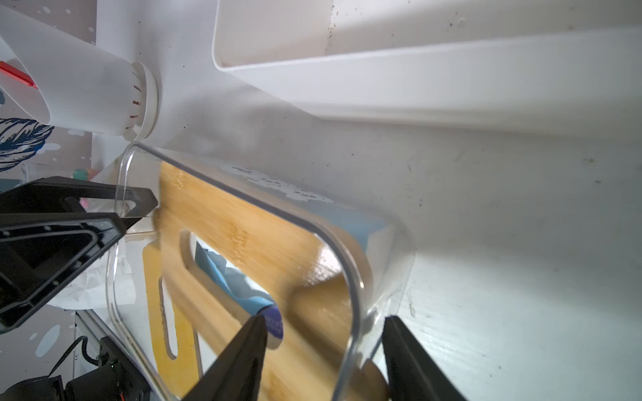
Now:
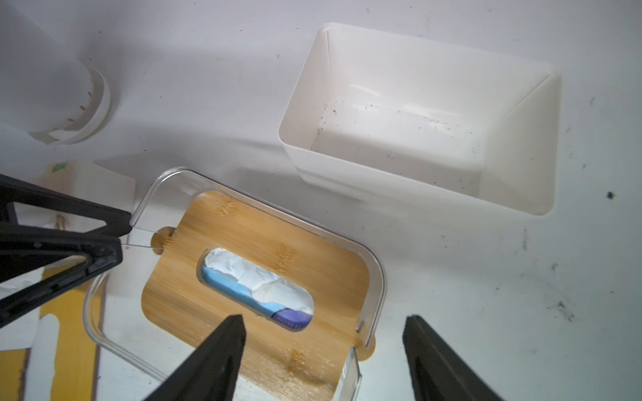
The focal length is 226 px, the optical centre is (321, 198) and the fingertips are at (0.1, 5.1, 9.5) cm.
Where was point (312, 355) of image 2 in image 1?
[293, 388]
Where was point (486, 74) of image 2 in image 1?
out of view
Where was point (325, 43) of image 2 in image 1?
out of view
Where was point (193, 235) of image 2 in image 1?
[168, 215]
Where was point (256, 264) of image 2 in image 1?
[217, 252]
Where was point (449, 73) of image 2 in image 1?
out of view
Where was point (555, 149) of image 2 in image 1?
out of view
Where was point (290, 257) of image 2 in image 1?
[243, 242]
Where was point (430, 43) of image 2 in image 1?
out of view
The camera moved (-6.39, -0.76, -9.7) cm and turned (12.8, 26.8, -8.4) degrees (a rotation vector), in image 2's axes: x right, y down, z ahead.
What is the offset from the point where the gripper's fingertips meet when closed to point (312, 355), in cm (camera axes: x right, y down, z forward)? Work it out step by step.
Match in image 1: (293, 388)
Lens distortion: small
Without the rotation = (293, 388) rotated by (-12.8, -26.8, 8.4) degrees = (81, 557)
Shift in x = 81 − 312 = -231 px
Pixels from centre = 81 − 321 = -240 px
Depth = (focal length × move right − pixels from centre × move ahead) ÷ shift = (226 × (-6.39) − (-240) × (-9.7)) ÷ (-231) = (-1444.14 − 2328) ÷ (-231) = -3772.14 ÷ (-231) = 16.3 cm
Right of the camera ≈ -0.7 cm
Down from the camera ≈ 10.6 cm
Offset = (right, down, depth) − fingertips = (-0.7, 10.6, 16.3) − (0.1, 5.1, 9.5) = (-0.8, 5.5, 6.8) cm
Between the fingers? no
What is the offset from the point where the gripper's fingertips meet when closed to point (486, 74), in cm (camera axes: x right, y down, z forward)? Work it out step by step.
Match in image 1: out of view, so can't triangulate
Depth ≈ 21.0 cm
Right of the camera ≈ 15.3 cm
Down from the camera ≈ -10.8 cm
Offset = (right, down, depth) − fingertips = (15.3, -10.8, 21.0) − (0.1, 5.1, 9.5) = (15.2, -15.9, 11.5) cm
Between the fingers? no
